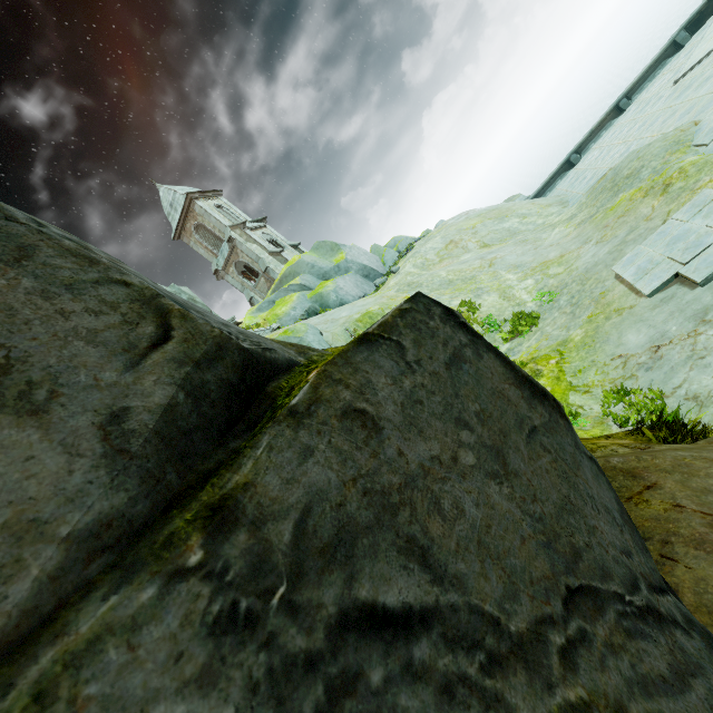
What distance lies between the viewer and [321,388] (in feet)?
3.84

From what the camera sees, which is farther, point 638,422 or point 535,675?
point 638,422

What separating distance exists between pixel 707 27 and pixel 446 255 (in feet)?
59.8

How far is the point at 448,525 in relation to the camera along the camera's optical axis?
1.08 m

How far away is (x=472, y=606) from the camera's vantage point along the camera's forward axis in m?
0.97

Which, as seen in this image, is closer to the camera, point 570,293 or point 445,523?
point 445,523

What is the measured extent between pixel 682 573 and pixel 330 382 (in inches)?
89.2

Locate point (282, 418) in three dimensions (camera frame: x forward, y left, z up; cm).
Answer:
(105, 22, -18)

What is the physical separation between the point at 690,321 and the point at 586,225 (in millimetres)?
9079

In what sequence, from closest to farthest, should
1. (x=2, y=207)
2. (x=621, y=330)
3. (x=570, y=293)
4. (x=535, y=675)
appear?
1. (x=535, y=675)
2. (x=2, y=207)
3. (x=621, y=330)
4. (x=570, y=293)

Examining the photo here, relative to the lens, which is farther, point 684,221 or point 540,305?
point 540,305

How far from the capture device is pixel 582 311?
9.60 metres

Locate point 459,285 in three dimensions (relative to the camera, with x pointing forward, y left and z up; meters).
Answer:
(15.89, -4.59, 3.15)

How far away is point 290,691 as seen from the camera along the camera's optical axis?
2.23 feet

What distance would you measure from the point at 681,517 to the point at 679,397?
4765mm

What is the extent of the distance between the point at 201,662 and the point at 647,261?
10789 mm

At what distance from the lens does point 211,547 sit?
2.43ft

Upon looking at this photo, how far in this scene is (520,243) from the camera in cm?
1684

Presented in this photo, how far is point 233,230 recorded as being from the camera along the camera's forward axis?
122 feet

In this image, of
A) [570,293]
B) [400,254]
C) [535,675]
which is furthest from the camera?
[400,254]

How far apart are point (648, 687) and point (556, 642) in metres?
0.31

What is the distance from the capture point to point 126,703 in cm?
55

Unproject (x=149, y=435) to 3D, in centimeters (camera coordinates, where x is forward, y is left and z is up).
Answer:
(84, 49, -19)
